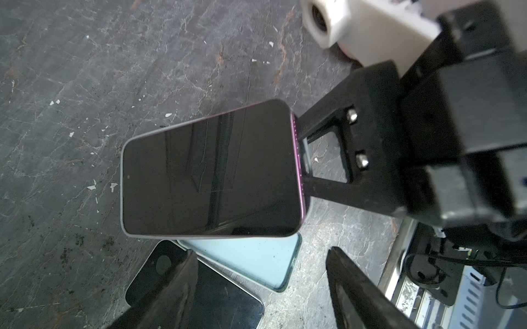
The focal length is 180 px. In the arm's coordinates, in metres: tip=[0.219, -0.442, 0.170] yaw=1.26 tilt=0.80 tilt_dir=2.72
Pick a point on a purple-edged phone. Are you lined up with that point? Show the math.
Purple-edged phone: pixel (210, 170)
Where the gripper would land if lowered straight down: (249, 239)
Gap right in the picture ≈ -0.032 m
Gap up in the picture ≈ 0.050 m
Picture right, in the arm's axes = (cos(yaw), sin(yaw)) = (cos(1.26), sin(1.26)) = (0.306, 0.952)
Picture up, in the arm's axes = (-sin(yaw), cos(yaw)) = (-0.952, 0.306)
Move = gap right × picture right + gap up × picture up = -0.032 × (0.306, 0.952) + 0.050 × (-0.952, 0.306) = (-0.057, -0.015) m
New position = tip + move = (0.219, -0.442) + (-0.057, -0.015) = (0.162, -0.457) m
Length of the move = √((-0.057)² + (-0.015)²) = 0.059 m
Lined up (within 0.02 m)? 0.059 ≥ 0.02, so no
